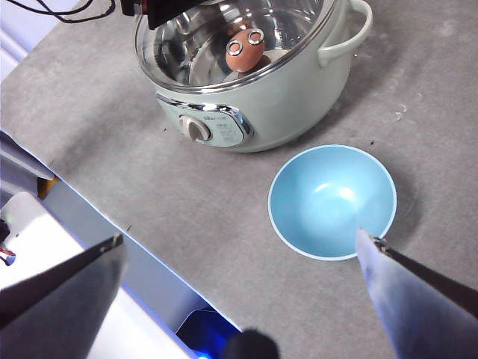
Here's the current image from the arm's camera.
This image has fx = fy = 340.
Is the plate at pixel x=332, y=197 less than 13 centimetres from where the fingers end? no
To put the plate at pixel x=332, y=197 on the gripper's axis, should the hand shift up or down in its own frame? down
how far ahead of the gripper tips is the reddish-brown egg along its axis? ~32.8 centimetres
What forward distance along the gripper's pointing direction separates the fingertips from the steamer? ~22.5 centimetres
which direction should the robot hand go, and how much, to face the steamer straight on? right by 1.0 centimetres, then up by 2.6 centimetres
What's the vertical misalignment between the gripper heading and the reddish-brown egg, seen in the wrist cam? up by 6.4 centimetres
